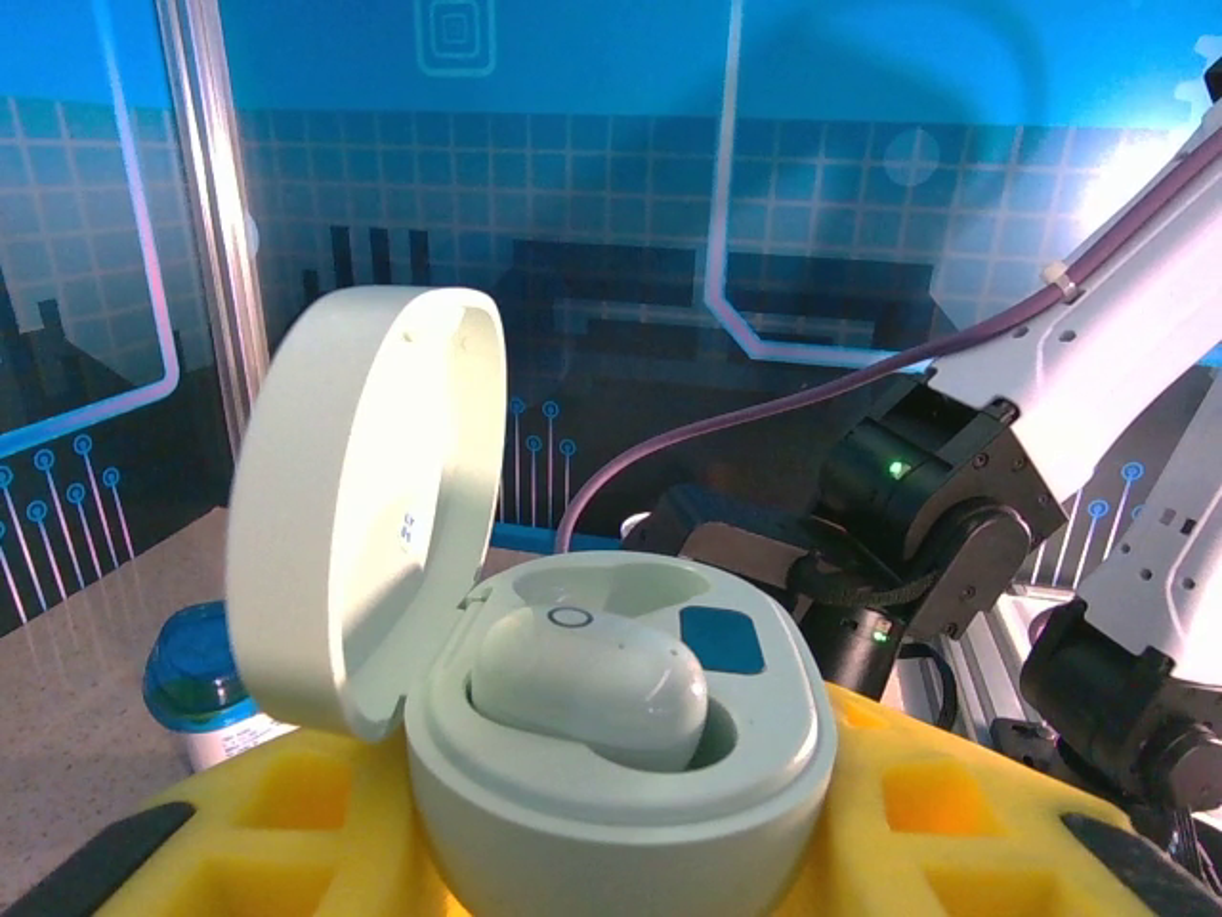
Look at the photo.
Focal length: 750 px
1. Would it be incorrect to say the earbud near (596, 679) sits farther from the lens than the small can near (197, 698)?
yes
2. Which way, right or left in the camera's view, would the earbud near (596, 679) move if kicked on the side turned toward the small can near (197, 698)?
right
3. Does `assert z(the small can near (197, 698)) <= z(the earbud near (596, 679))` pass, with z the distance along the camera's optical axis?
no
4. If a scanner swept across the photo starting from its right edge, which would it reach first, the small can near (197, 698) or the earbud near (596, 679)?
the earbud
